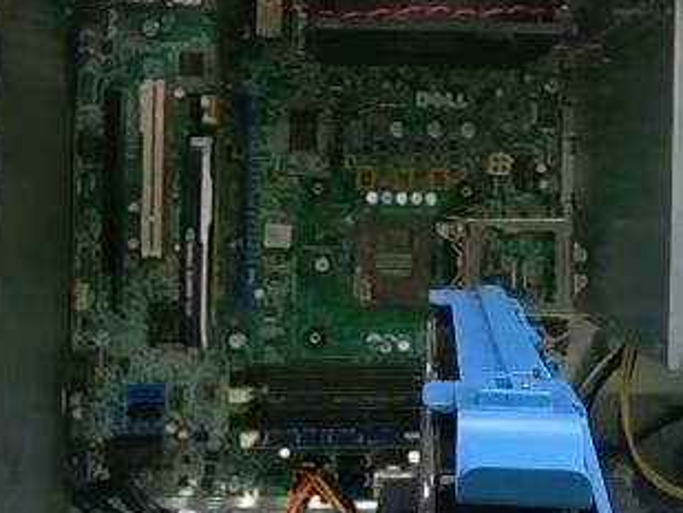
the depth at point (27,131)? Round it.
Approximately 0.39 meters.
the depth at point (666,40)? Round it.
Approximately 0.30 meters.
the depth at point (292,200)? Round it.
Approximately 0.45 meters.
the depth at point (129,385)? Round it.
Approximately 0.45 meters.
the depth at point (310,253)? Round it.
Approximately 0.45 meters.
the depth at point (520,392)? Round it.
Approximately 0.13 meters.
